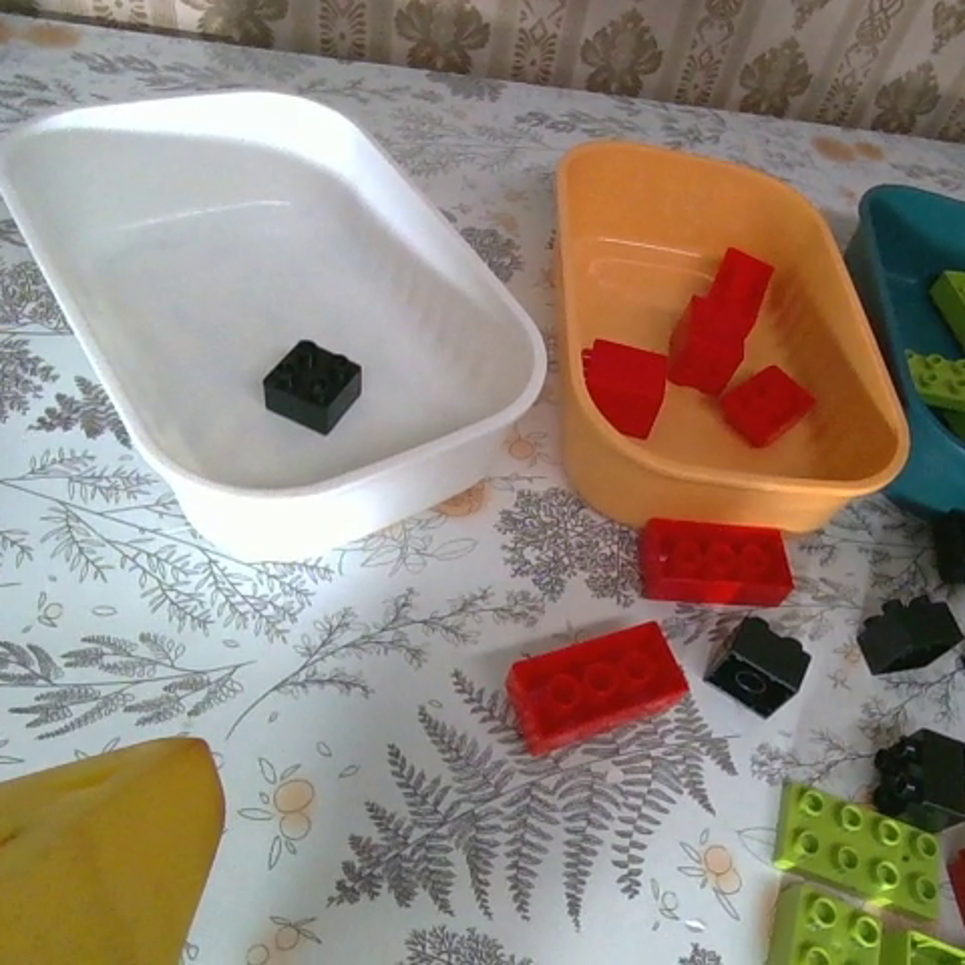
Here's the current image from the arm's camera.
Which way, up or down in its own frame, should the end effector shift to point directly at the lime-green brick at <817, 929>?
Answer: down
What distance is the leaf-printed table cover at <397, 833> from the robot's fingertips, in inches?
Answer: 8.2 in
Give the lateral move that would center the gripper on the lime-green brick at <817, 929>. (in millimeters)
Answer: 74 mm to the right
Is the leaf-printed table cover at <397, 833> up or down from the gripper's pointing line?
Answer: down
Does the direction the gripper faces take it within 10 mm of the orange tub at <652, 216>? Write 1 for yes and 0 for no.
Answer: 0
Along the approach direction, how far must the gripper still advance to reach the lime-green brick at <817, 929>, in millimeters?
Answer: 104 mm
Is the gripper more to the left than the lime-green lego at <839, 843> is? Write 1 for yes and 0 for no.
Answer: 1
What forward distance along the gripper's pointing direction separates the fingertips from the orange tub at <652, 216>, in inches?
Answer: 17.4 in
